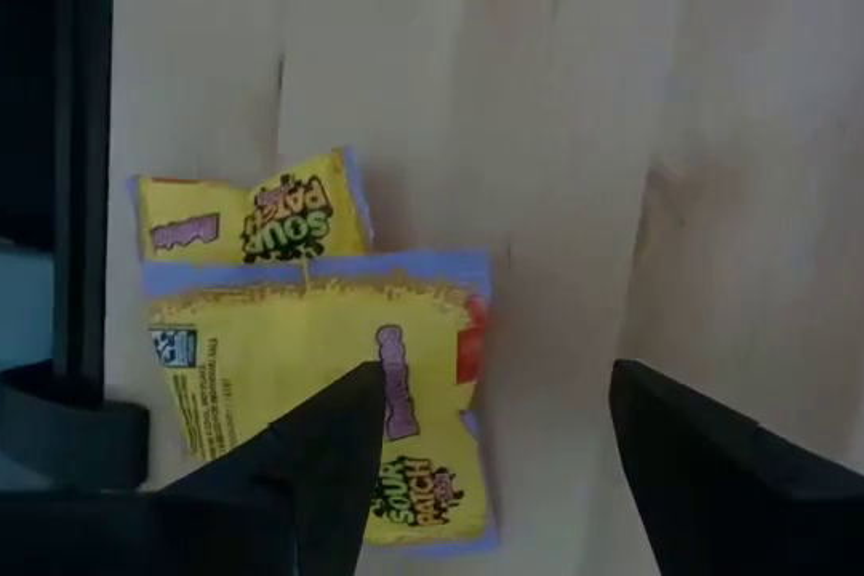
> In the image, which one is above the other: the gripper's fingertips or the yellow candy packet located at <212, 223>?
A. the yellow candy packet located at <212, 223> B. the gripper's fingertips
A. the yellow candy packet located at <212, 223>
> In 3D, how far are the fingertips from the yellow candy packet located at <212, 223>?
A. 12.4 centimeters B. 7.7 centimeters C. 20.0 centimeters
B. 7.7 centimeters
